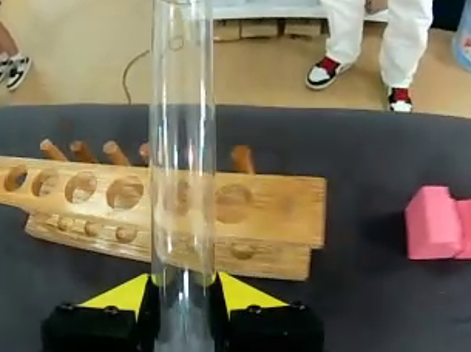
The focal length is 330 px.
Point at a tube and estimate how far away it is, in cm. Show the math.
Pixel: (181, 108)
Edge pixels: (152, 227), (212, 227)
Size in the image = 212 − 152 = 60 px
True size ≈ 1.9 cm
Depth = focal length × true size ÷ size in the image = 330 × 1.9 ÷ 60 = 10.4 cm
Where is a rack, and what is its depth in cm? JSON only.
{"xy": [60, 192], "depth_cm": 18.8}
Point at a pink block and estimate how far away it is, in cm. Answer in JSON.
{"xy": [453, 224], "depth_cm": 16.6}
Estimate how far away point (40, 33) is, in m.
2.181
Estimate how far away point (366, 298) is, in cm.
18.7
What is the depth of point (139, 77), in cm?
158.2
